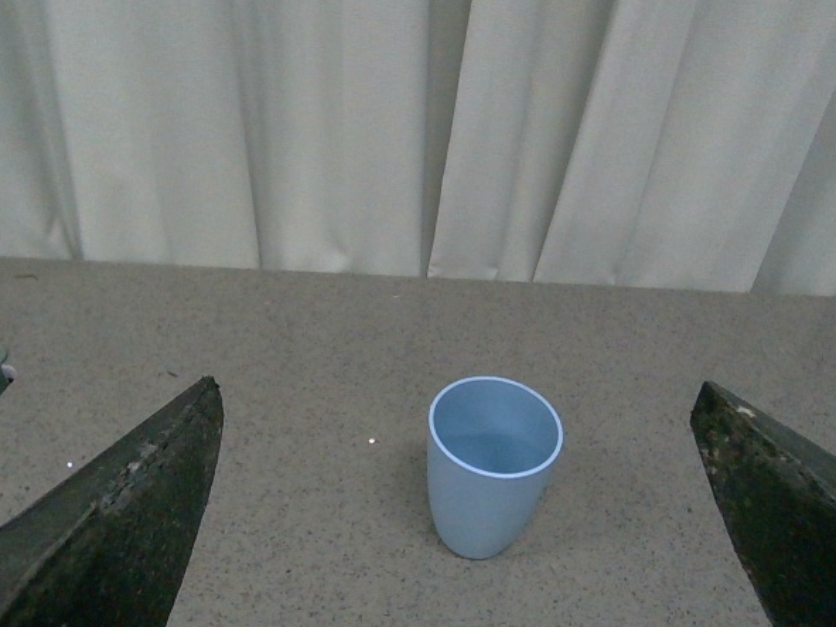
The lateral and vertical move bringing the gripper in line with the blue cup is 2.2 inches to the right and 8.6 inches down.
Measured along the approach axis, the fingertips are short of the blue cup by 8.2 inches.
